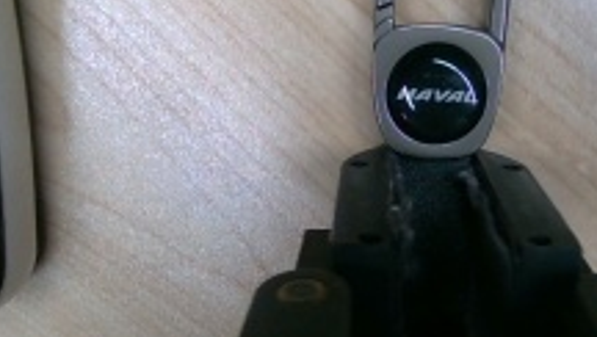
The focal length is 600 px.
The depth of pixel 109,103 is 108 millimetres.
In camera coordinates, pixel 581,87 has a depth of 97 millimetres.
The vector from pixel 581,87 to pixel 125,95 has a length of 78 millimetres.
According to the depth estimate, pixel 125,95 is 107 millimetres from the camera.
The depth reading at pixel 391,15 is 96 millimetres.
